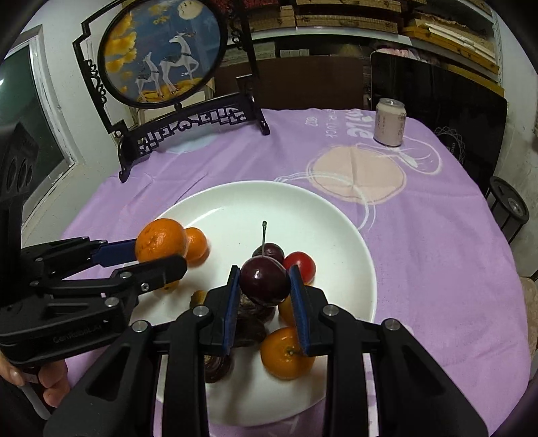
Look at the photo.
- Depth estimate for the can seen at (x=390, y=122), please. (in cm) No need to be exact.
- 31 centimetres.
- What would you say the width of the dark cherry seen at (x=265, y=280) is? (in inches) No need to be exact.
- 1 inch.
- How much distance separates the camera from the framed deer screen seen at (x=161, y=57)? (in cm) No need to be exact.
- 30 centimetres.
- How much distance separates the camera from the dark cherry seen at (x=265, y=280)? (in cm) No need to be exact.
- 10 centimetres.
